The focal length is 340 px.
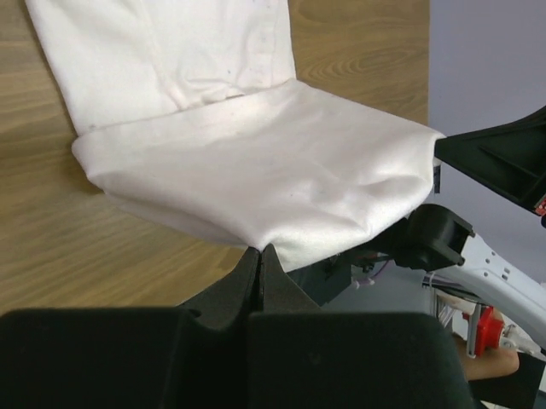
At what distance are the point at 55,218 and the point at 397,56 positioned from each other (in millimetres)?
535

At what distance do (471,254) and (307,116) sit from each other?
301 millimetres

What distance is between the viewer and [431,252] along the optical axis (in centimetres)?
42.8

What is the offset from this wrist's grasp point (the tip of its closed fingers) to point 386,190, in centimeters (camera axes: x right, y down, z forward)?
(7.9, -3.1, 6.9)

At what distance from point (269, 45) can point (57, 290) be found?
29.4cm

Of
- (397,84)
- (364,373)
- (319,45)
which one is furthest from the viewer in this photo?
(397,84)

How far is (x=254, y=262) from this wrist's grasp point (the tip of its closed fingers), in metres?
0.031

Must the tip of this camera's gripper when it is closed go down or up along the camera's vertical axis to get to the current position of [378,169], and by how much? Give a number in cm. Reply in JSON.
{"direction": "up", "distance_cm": 4.5}

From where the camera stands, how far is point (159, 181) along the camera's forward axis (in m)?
0.201

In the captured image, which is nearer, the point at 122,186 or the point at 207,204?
the point at 207,204

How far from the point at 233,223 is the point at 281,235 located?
0.023m

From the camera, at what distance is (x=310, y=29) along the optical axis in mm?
389

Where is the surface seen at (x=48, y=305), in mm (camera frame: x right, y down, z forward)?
(-166, 71, 242)

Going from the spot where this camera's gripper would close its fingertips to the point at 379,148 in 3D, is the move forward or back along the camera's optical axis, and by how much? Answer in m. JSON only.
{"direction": "forward", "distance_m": 0.096}

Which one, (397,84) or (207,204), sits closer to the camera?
(207,204)

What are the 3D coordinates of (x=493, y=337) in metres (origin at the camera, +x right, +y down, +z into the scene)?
(0.839, 0.497, 1.268)

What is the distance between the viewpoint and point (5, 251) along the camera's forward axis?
0.718 feet

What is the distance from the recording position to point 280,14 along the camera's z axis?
35.1cm

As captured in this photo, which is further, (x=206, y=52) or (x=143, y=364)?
(x=206, y=52)

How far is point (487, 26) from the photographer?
1.883 ft

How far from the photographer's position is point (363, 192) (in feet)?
0.685

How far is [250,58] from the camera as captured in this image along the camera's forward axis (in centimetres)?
32.9

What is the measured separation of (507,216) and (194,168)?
0.703m

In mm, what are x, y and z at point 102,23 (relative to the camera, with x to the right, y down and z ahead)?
(-122, -131, 233)

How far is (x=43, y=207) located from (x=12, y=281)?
5.4 cm

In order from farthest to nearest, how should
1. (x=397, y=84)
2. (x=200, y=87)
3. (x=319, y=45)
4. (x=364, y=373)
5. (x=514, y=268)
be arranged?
(x=397, y=84)
(x=514, y=268)
(x=319, y=45)
(x=200, y=87)
(x=364, y=373)

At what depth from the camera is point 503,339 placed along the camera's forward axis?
1276mm
